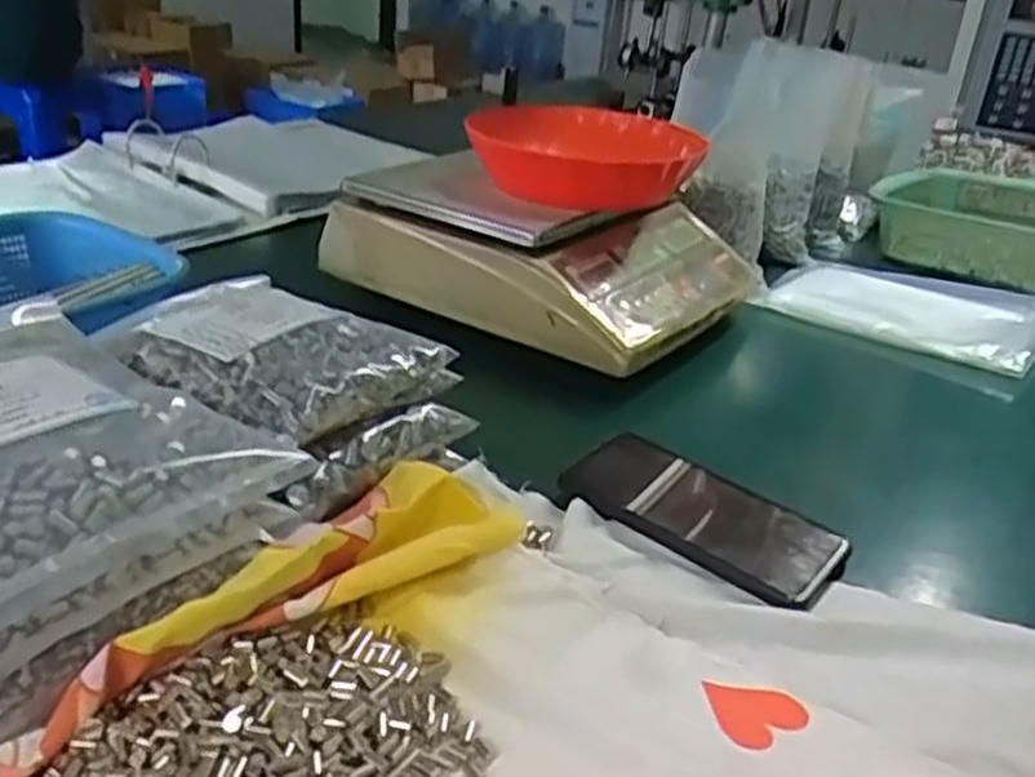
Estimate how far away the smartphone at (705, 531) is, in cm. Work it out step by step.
Opposite edges: (582, 457), (831, 582)
Physical span across the line of sight ~ 16.7 cm
Span in the image = sqrt((831 - 582)**2 + (582 - 457)**2) = 279 px
Focal length ~ 930 px
Depth = focal length * physical span / span in the image = 930 * 16.7 / 279 = 55.7 cm
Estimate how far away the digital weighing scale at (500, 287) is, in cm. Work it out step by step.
Opposite edges: (344, 183), (725, 316)
Physical span across the line of sight ~ 37.8 cm
Span in the image = sqrt((725 - 344)**2 + (316 - 183)**2) = 404 px
Depth = focal length * physical span / span in the image = 930 * 37.8 / 404 = 87.0 cm
